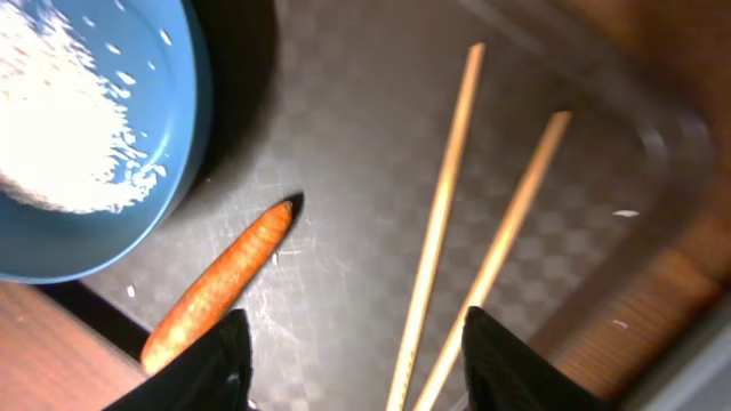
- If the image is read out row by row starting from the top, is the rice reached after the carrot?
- no
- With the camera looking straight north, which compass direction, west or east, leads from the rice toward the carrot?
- east
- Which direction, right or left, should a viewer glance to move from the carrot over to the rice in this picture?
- left
